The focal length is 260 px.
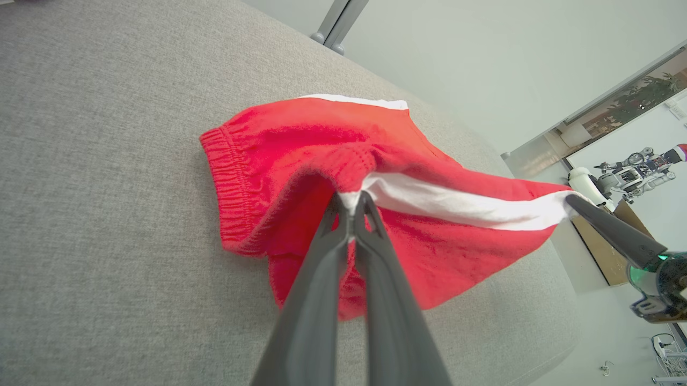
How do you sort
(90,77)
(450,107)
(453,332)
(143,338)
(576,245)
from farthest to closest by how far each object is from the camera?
(576,245), (450,107), (453,332), (90,77), (143,338)

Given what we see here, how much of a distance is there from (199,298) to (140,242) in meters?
0.05

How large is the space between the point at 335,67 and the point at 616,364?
2.07 meters

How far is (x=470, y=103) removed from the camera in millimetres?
996

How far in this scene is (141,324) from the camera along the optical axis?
0.13 meters

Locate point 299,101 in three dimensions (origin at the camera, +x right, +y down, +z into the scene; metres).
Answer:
(-0.039, -0.074, 0.233)

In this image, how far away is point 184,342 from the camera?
0.14 m

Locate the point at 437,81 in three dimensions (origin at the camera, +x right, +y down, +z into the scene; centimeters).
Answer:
(32.3, -35.5, 89.9)

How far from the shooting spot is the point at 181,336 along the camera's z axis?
0.14 metres

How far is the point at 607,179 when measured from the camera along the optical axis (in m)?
2.55

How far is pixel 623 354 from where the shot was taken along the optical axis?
4.501 feet

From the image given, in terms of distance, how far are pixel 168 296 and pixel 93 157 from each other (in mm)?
93

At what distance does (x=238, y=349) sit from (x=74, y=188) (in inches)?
5.03

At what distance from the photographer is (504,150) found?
4.090ft

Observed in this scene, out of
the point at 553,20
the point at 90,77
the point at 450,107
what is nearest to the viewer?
the point at 90,77

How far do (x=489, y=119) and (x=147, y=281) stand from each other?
121.9cm

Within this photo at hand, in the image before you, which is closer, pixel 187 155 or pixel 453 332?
pixel 187 155

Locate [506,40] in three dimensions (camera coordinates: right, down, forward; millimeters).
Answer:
(509, -448, 798)

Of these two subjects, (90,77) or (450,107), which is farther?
(450,107)

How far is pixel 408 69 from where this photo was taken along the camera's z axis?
0.85 meters

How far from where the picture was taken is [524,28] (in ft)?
2.52

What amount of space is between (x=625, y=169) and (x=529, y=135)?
255.7 centimetres
